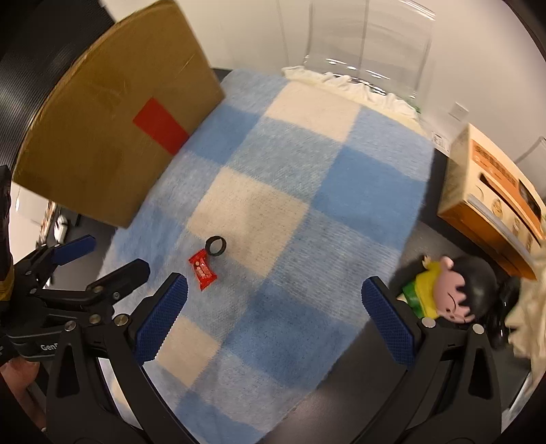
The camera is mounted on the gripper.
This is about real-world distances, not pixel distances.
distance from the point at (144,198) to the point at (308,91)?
31.9 cm.
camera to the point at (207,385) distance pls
20.8 cm.
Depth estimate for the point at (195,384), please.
21.0 cm.
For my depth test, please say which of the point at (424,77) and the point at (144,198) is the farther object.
The point at (424,77).
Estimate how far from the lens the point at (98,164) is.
18.9 cm.
